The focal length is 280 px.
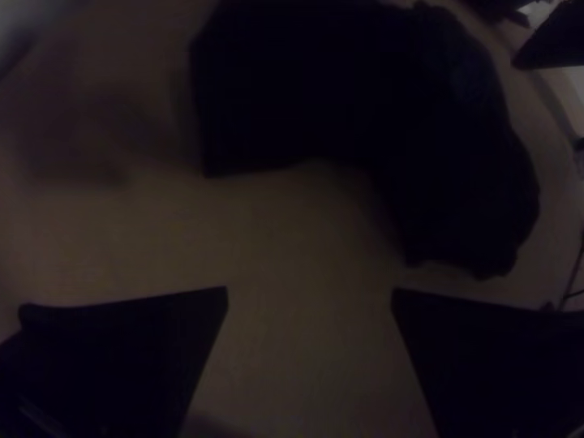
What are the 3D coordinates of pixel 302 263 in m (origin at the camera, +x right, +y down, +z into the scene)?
(0.008, 0.034, 0.211)

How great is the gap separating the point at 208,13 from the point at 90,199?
0.737 ft

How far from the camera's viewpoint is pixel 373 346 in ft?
0.686

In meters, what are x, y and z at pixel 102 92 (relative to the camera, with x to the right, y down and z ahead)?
(-0.187, -0.124, 0.207)

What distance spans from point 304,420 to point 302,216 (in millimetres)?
173

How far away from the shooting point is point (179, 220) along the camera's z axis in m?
0.203

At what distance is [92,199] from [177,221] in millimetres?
84

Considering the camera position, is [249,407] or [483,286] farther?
[483,286]

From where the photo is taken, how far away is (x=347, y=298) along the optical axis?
21.2cm

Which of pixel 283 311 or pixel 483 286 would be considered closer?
pixel 283 311

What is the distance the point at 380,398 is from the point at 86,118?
375 millimetres

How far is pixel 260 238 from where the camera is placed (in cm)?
21.0

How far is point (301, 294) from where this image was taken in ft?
0.681

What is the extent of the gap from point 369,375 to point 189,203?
204 mm

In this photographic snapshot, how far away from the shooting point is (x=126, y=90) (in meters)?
0.211

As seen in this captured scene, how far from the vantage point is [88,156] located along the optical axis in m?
0.197

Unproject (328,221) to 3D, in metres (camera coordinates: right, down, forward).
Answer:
(0.029, 0.002, 0.219)

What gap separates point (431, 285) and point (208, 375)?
20.5 centimetres

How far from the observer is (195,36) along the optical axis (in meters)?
0.228

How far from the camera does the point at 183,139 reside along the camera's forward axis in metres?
0.212

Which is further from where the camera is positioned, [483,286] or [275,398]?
[483,286]
